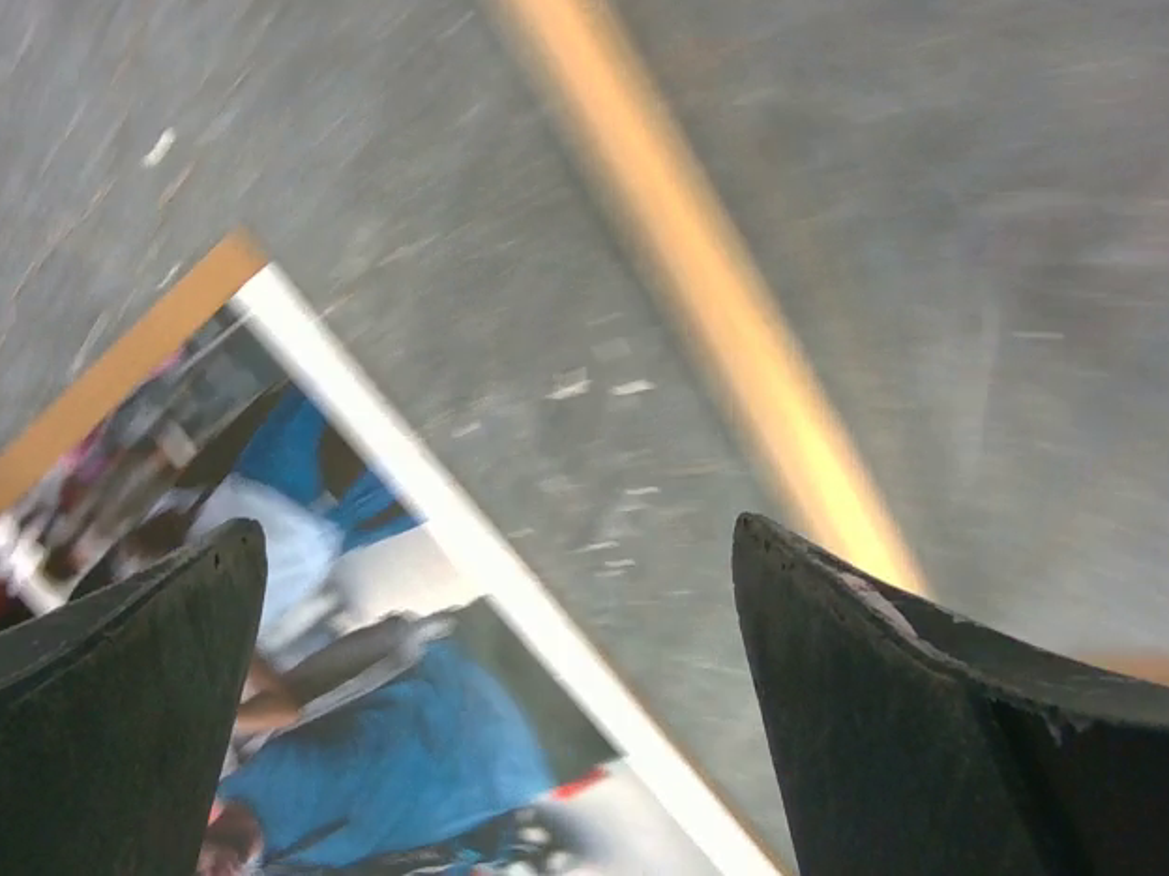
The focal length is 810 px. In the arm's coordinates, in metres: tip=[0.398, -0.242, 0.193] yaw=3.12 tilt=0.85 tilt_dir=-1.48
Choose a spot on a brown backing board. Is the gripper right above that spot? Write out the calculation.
Brown backing board: at (203, 291)
Where the gripper would land: (555, 457)
Offset right in the picture: about -0.149 m
Offset up in the picture: about 0.071 m
Picture right, in the arm's axes = (cos(yaw), sin(yaw)) = (cos(3.12), sin(3.12)) = (-1.000, 0.022)
Picture up, in the arm's axes = (-sin(yaw), cos(yaw)) = (-0.022, -1.000)
Move = offset right * picture right + offset up * picture up = -0.149 * (-1.000, 0.022) + 0.071 * (-0.022, -1.000) = (0.147, -0.074) m
Goal = tip + move = (0.398, -0.242) + (0.147, -0.074) = (0.545, -0.316) m
Length of the move = sqrt(0.147^2 + (-0.074)^2) = 0.165 m
Lined up (within 0.02 m)? 0.165 >= 0.02, so no
